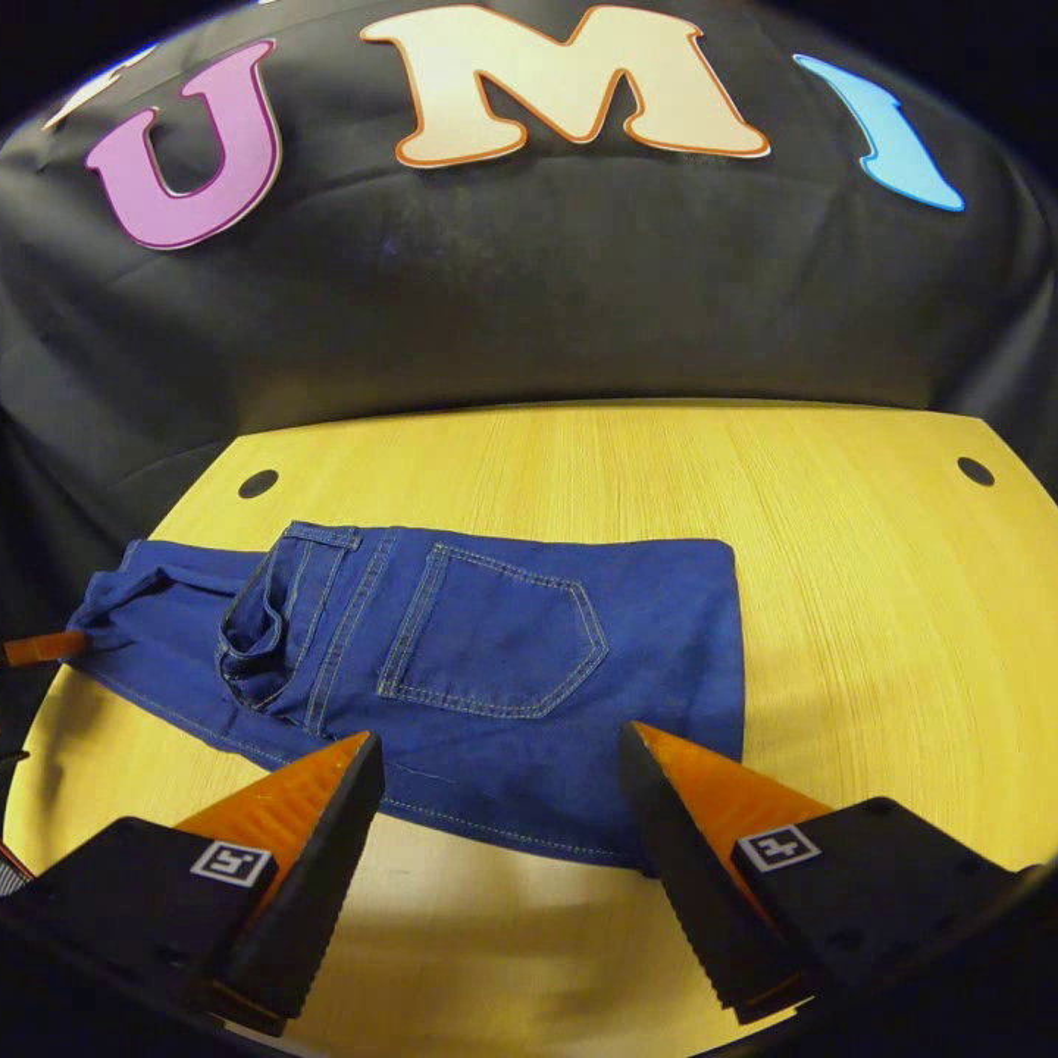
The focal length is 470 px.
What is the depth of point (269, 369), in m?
0.53
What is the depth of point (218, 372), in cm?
52.6
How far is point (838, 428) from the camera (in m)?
0.43
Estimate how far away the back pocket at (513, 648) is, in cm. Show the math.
Actual span: about 12.3 cm
Edge pixels: (404, 617), (592, 671)
Apparent span = sqrt((592 - 404)^2 + (671 - 617)^2) = 196 px
Distance from the camera = focal length * actual span / apparent span = 470 * 12.3 / 196 = 29.5 cm
